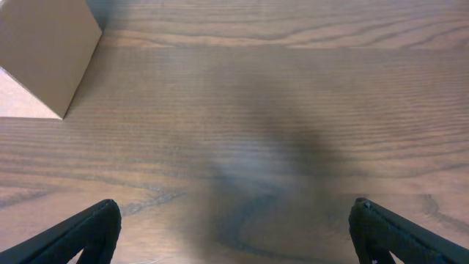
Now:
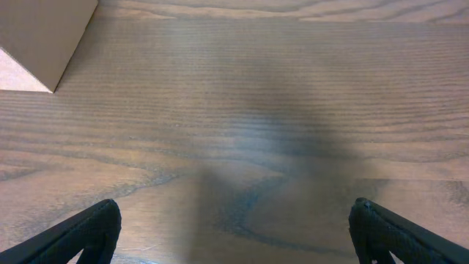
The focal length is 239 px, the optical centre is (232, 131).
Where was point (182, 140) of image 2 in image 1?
[181, 162]
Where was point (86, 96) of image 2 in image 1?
[93, 122]
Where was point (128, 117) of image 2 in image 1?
[132, 141]
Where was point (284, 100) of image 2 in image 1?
[273, 123]
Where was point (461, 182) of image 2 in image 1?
[430, 195]
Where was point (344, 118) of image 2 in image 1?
[327, 138]
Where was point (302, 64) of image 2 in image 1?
[289, 89]
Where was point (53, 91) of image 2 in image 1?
[62, 117]
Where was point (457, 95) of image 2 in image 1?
[427, 116]
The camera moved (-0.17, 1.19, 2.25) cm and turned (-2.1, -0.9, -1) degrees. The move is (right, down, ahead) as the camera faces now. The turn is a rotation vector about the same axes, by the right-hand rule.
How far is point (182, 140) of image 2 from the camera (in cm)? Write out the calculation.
Match in image 1: (181, 162)
Lens distortion: small
Corrected for the turn = (181, 162) rotated by (2.1, 0.9, 1) degrees = (185, 152)
Disparity in y = 152 − 140 = 12 px
Pixels from centre = 152 − 131 = 21 px
Depth = (focal length × move down − pixels from centre × move ahead) ÷ disparity = (239 × 1.19 − 21 × 2.25) ÷ 12 = (284.41 − 47.25) ÷ 12 = 237.16 ÷ 12 = 19.8 cm
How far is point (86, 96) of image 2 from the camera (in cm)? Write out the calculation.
Match in image 1: (93, 122)
Lens distortion: small
Corrected for the turn = (93, 122) rotated by (2.1, 0.9, 1) degrees = (98, 111)
Disparity in y = 111 − 96 = 15 px
Pixels from centre = 111 − 131 = -20 px
Depth = (focal length × move down − pixels from centre × move ahead) ÷ disparity = (239 × 1.19 − (-20) × 2.25) ÷ 15 = (284.41 − (-45)) ÷ 15 = 329.41 ÷ 15 = 22.0 cm
